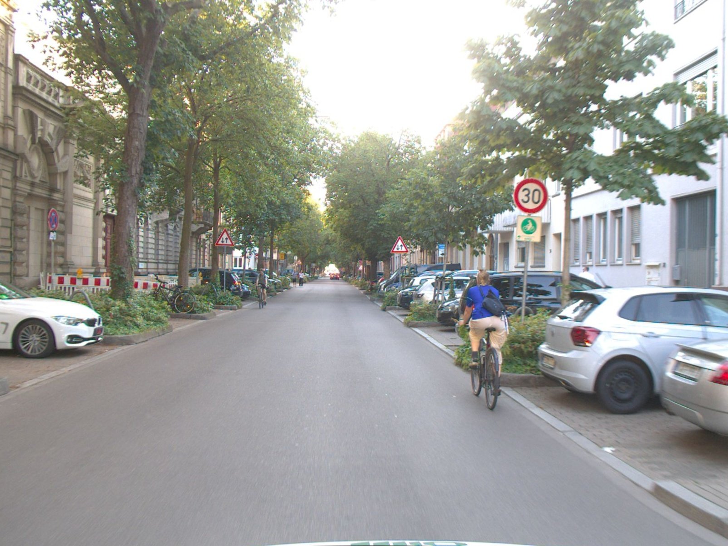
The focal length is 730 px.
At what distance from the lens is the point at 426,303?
78.2 ft

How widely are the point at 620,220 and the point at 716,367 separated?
18.9 metres

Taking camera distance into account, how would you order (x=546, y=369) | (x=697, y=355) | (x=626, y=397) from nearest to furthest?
(x=697, y=355) < (x=626, y=397) < (x=546, y=369)

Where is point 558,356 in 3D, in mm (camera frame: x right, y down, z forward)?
(2407, 980, 9100)

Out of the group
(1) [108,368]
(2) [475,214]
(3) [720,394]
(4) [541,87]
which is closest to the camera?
(3) [720,394]

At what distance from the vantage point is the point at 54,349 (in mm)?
12756

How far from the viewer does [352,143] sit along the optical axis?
43.3 meters

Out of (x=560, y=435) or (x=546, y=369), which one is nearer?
(x=560, y=435)

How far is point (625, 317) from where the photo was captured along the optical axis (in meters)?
8.74

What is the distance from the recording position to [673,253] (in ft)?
65.9

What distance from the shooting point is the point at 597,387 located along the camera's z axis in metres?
8.60

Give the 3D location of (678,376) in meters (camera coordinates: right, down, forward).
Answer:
(3.04, 0.95, 7.10)

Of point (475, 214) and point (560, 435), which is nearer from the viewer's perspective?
point (560, 435)

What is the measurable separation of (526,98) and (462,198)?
1137 centimetres

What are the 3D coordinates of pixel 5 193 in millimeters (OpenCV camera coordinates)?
(-11457, -2434, 23578)

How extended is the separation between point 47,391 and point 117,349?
5013 mm

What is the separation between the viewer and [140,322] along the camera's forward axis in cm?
1647

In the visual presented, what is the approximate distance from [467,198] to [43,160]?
1573 cm

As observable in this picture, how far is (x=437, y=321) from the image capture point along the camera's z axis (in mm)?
22697

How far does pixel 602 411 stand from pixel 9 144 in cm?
2146

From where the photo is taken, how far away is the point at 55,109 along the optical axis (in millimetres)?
26920

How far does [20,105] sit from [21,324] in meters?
14.3

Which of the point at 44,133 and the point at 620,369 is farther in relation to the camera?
the point at 44,133
